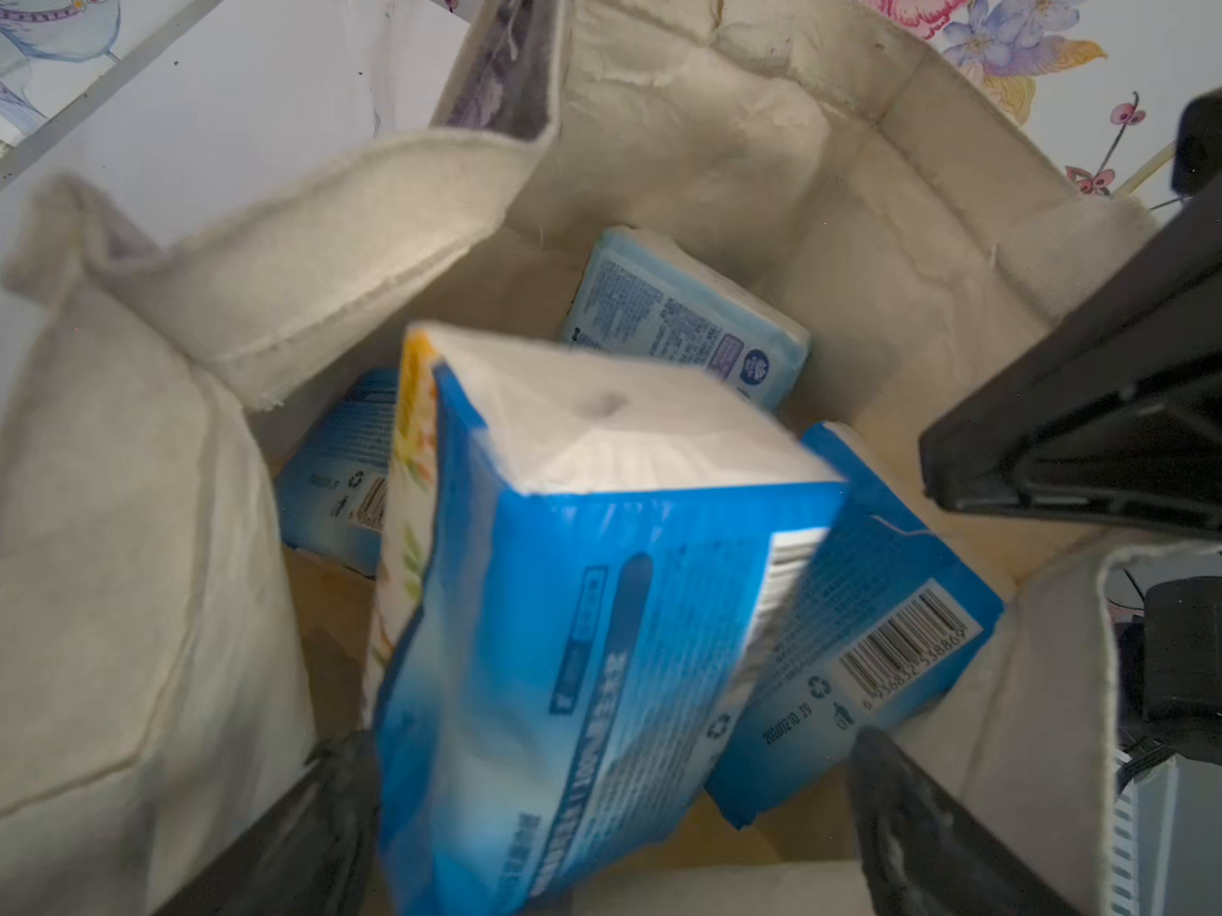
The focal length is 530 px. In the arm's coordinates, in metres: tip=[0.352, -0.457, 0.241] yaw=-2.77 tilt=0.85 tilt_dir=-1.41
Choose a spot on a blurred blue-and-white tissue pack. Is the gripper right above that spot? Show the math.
Blurred blue-and-white tissue pack: pixel (587, 615)
Going straight down, the gripper lands at: (602, 751)
Gap right in the picture ≈ -0.007 m
Gap up in the picture ≈ 0.022 m
Picture right, in the arm's axes = (cos(yaw), sin(yaw)) = (cos(-2.77), sin(-2.77)) = (-0.932, -0.363)
Picture up, in the arm's axes = (-sin(yaw), cos(yaw)) = (0.363, -0.932)
Move = gap right × picture right + gap up × picture up = -0.007 × (-0.932, -0.363) + 0.022 × (0.363, -0.932) = (0.015, -0.018) m
Goal = tip + move = (0.352, -0.457) + (0.015, -0.018) = (0.367, -0.475) m
Distance to move = √(0.015² + (-0.018)²) = 0.023 m
Lined up (within 0.02 m)? 0.023 ≥ 0.02, so no
